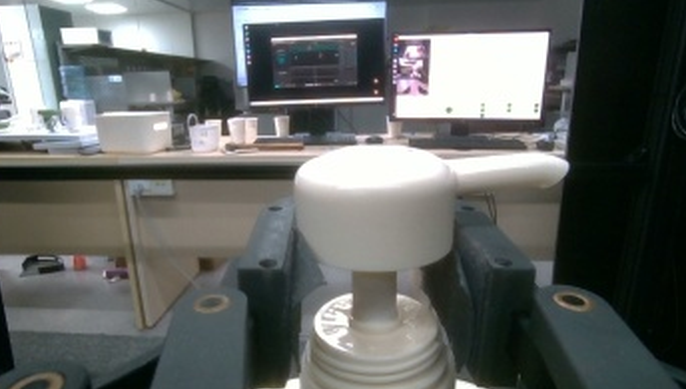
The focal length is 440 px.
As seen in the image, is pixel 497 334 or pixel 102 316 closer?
pixel 497 334

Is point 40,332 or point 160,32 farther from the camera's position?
point 160,32

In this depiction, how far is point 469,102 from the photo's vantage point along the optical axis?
1.745 meters

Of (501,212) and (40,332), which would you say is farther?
(40,332)

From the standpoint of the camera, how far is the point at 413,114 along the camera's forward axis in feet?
5.909

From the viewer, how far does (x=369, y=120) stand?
2.095m

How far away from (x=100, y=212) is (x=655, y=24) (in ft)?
5.939

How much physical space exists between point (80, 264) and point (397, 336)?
2653mm

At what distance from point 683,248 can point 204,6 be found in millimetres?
4125

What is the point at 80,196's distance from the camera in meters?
1.608

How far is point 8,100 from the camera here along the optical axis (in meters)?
3.732

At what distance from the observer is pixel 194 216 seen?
160.2 cm

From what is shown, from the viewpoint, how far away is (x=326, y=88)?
183.6 centimetres

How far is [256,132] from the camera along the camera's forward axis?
6.299 ft

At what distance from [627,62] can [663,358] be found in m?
0.772

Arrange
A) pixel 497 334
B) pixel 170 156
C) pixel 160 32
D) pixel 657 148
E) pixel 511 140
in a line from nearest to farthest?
pixel 497 334
pixel 657 148
pixel 170 156
pixel 511 140
pixel 160 32

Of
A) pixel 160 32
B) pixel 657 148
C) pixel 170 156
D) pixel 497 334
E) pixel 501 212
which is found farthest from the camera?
pixel 160 32

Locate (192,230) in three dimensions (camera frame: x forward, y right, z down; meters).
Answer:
(1.620, -0.570, 0.136)

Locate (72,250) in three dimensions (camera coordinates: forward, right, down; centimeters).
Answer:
(168.1, -107.8, 22.3)

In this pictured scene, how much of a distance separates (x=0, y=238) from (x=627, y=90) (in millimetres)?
2195

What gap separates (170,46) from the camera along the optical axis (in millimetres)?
4207

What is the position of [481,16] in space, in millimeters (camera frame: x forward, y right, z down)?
(3511, 1104, -1417)

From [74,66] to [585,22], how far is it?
451.9 centimetres
